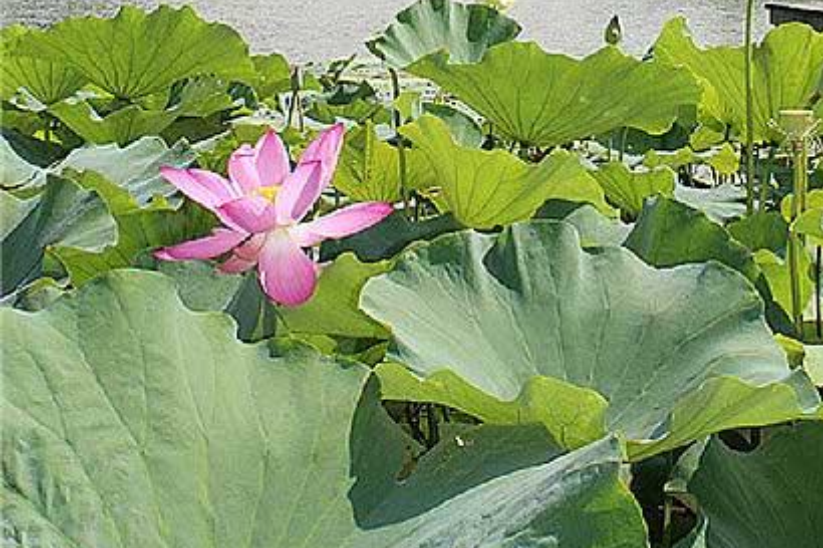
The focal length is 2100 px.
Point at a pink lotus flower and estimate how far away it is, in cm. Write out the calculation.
Pixel: (269, 213)
Opposite edges: (155, 253), (388, 203)
Apparent span = √((388 - 155)² + (253 - 203)²) = 238 px
True span ≈ 24.5 cm
Depth = focal length × true span / apparent span = 2100 × 24.5 / 238 = 216.2 cm
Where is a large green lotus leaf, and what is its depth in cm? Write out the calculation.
Pixel: (581, 338)
Opposite edges: (360, 302), (809, 386)
Apparent span = √((809 - 360)² + (386 - 302)²) = 457 px
True span ≈ 47.4 cm
Depth = focal length × true span / apparent span = 2100 × 47.4 / 457 = 217.8 cm
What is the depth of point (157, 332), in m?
2.14
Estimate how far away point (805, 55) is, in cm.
243.5
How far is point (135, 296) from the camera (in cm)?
213.8
